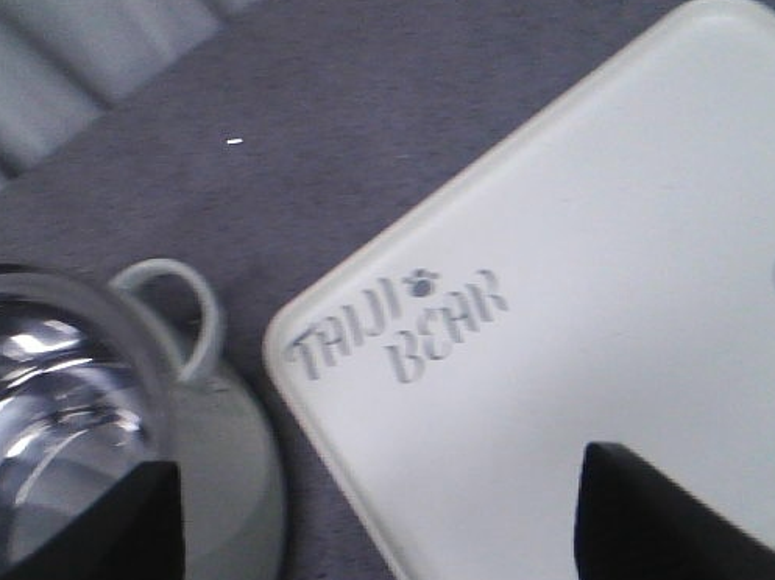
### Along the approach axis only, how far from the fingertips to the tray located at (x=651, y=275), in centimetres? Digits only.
30.5

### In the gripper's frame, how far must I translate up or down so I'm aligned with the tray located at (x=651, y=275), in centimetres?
down by 7.1

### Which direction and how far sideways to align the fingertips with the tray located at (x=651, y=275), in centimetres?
right by 15.8

